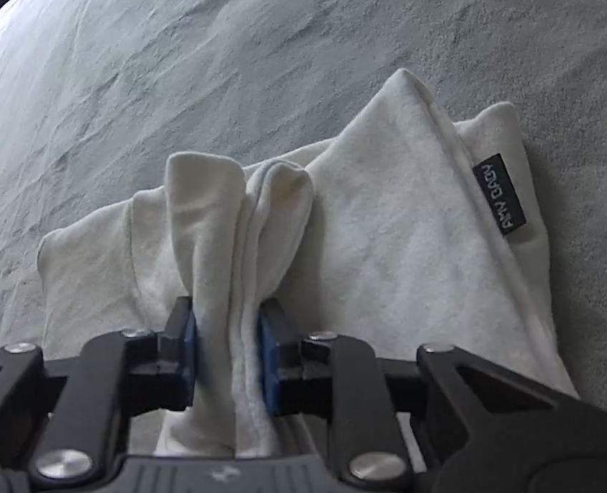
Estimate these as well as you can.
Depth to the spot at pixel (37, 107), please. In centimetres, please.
61.4 centimetres

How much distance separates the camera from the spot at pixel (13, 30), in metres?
1.123 metres

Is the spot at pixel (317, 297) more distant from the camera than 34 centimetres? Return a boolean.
false

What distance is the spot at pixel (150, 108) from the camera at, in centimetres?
39.0 centimetres

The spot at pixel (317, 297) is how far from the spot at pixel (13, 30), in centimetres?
131.9 centimetres

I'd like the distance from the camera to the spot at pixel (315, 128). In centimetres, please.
25.6 centimetres

